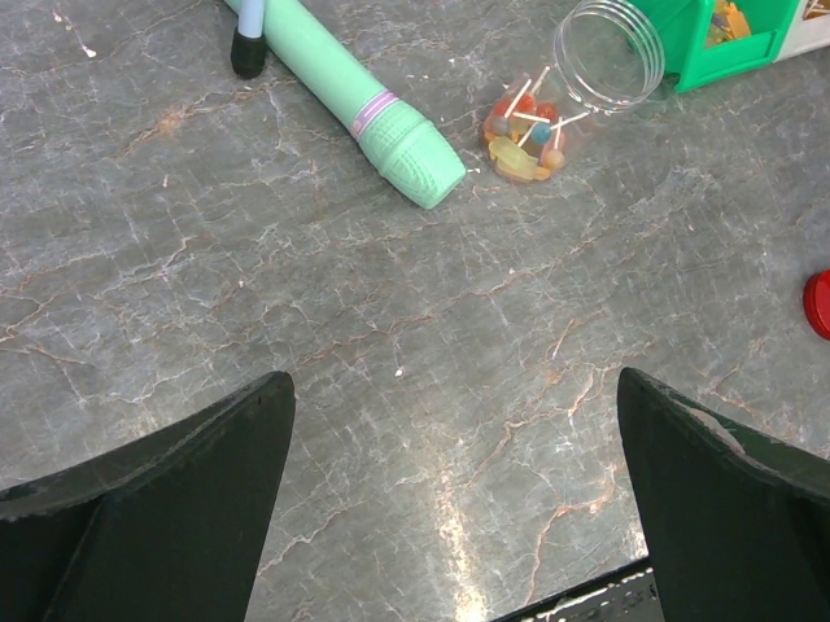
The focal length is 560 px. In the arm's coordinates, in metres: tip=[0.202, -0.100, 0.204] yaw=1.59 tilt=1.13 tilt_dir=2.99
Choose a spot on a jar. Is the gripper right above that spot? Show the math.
Jar: at (594, 71)
Spot straight below the gripper: (345, 412)
Error right in the image: about 0.112 m
Error up in the image: about 0.178 m
Image right, in the arm's axes = (cos(yaw), sin(yaw)) = (cos(1.59), sin(1.59)) = (-0.019, 1.000)
Image up, in the arm's axes = (-sin(yaw), cos(yaw)) = (-1.000, -0.019)
Move = error right * image right + error up * image up = 0.112 * (-0.019, 1.000) + 0.178 * (-1.000, -0.019) = (-0.180, 0.109) m
New position = tip + move = (0.202, -0.100) + (-0.180, 0.109) = (0.022, 0.009) m
Length of the move = sqrt((-0.180)^2 + 0.109^2) = 0.210 m
Lined up (within 0.02 m)? 0.210 >= 0.02, so no
